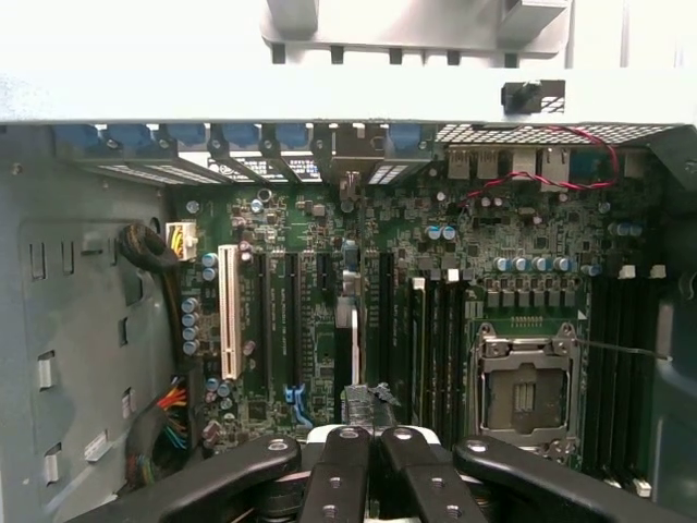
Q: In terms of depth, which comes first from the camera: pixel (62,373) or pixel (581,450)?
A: Looking at pixel (62,373) and pixel (581,450), what sits nearer the lens is pixel (62,373).
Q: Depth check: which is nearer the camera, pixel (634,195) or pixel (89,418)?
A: Comparing pixel (634,195) with pixel (89,418), the nearer to the camera is pixel (89,418).
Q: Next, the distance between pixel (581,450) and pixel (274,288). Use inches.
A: A string stretched from pixel (581,450) to pixel (274,288) would measure 9.5 inches.
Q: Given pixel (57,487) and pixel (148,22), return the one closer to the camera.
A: Weighing pixel (57,487) against pixel (148,22) for camera distance, the nearer is pixel (57,487).
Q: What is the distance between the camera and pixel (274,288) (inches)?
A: In this image, the depth of pixel (274,288) is roughly 11.1 inches.
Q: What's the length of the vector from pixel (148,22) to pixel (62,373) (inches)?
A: A string stretched from pixel (148,22) to pixel (62,373) would measure 9.1 inches.
